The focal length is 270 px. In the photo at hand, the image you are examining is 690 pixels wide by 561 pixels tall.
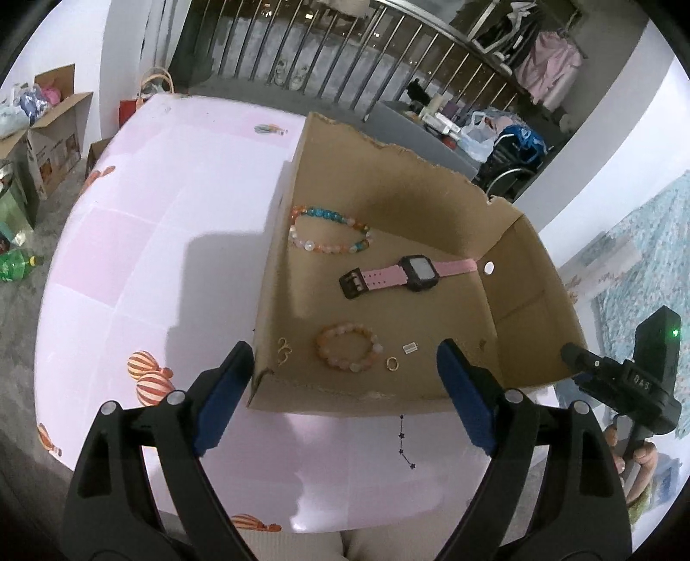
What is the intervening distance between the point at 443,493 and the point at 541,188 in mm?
1469

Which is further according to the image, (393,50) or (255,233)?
(393,50)

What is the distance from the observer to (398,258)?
316mm

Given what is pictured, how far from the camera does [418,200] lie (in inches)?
11.64

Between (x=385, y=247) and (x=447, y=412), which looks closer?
(x=447, y=412)

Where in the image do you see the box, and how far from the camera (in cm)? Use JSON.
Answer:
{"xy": [509, 284], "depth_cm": 31.0}

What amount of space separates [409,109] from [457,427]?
1389 mm

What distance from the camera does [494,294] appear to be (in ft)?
1.095

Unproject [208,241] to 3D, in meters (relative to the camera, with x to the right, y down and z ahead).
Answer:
(-0.128, -0.031, 0.219)

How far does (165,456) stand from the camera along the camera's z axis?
41 mm

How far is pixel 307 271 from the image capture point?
0.829ft

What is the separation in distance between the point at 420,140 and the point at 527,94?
53.91 inches

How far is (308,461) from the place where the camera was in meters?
0.151

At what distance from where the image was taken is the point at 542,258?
26.4 centimetres

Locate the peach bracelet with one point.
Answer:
(347, 348)

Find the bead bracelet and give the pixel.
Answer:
(330, 234)

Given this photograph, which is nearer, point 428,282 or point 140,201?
point 140,201

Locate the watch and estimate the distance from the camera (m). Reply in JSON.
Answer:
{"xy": [410, 273], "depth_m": 0.293}

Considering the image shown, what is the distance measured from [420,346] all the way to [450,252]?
0.167m

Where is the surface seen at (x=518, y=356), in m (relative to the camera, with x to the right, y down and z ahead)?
(0.208, 0.099, 0.266)

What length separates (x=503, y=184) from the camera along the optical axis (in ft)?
4.873

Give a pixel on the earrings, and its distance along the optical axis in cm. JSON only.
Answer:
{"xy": [283, 350], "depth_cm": 19.8}
